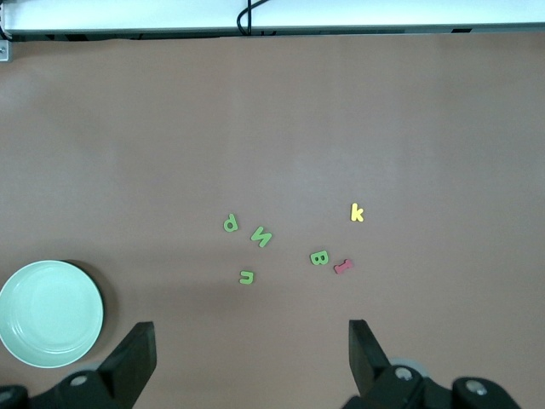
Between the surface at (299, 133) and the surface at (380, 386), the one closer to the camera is the surface at (380, 386).
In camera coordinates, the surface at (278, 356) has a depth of 24.6 inches.
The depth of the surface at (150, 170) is 24.9 inches.
